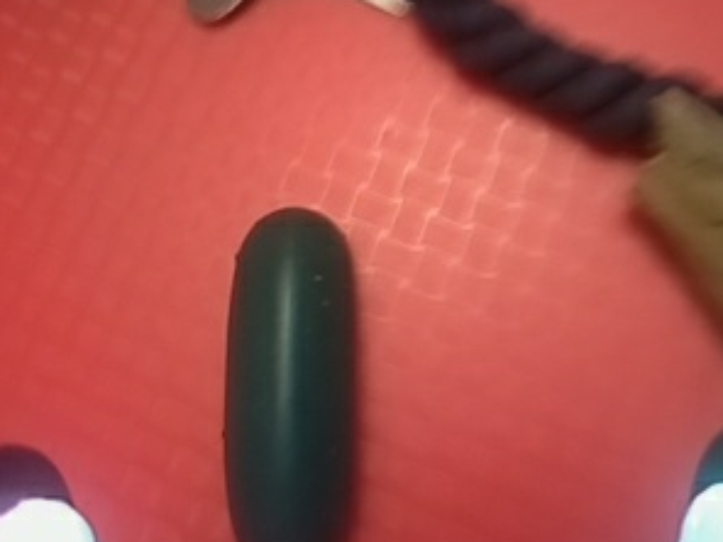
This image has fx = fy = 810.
The pickle seen at column 294, row 389 appears at a camera distance of 0.15 meters.
The distance from the camera to point column 318, row 172 comes out to 0.18 meters.
Comparing point column 164, row 484 with point column 306, row 391, the object at greater depth is point column 164, row 484.
